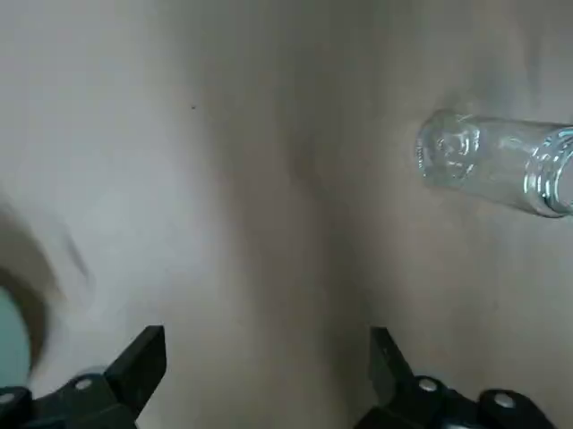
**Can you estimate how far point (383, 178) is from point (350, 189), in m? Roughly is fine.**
Around 0.04 meters

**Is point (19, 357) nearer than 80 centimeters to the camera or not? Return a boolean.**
True

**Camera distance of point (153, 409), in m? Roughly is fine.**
Around 0.43 meters

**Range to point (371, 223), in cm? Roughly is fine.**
Around 40 centimeters

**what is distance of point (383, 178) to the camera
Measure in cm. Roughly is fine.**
Around 39 centimeters

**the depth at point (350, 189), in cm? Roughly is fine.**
Around 39 centimeters

